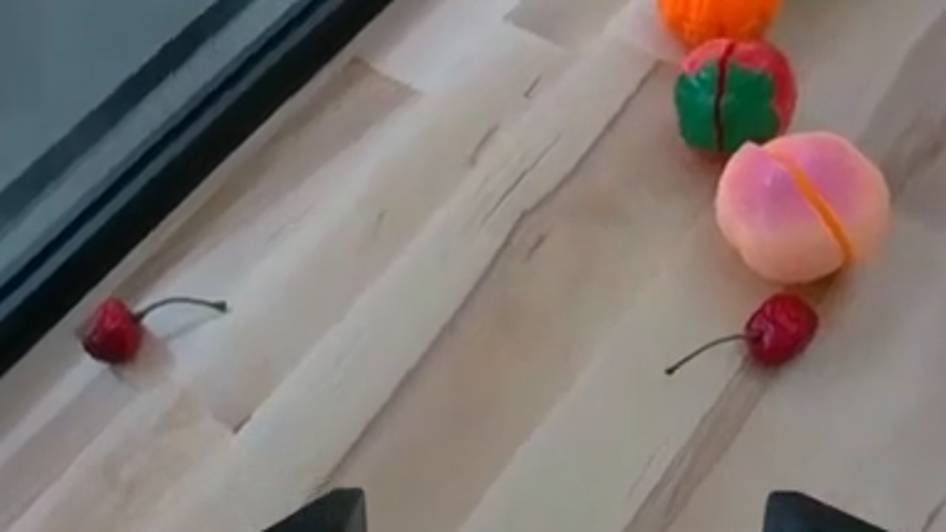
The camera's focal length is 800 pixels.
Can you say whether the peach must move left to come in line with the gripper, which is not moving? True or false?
true
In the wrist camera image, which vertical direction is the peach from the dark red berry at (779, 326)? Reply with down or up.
up
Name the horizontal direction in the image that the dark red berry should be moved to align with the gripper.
left
